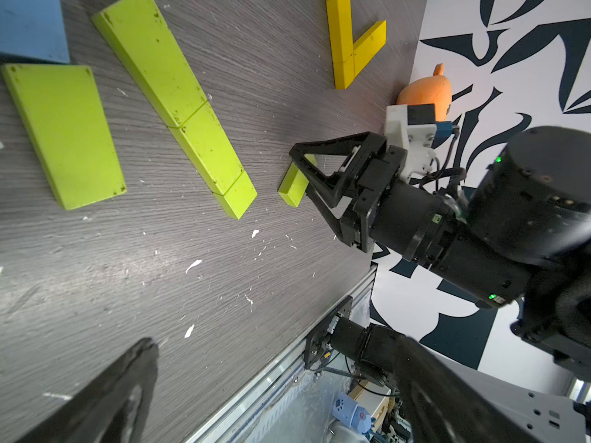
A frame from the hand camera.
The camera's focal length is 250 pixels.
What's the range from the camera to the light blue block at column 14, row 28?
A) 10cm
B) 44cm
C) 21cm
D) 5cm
A) 10cm
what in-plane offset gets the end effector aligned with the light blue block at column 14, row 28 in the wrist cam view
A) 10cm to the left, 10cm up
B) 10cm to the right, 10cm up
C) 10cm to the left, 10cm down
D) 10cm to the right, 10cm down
A) 10cm to the left, 10cm up
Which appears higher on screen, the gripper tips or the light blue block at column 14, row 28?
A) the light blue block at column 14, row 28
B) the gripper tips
A) the light blue block at column 14, row 28
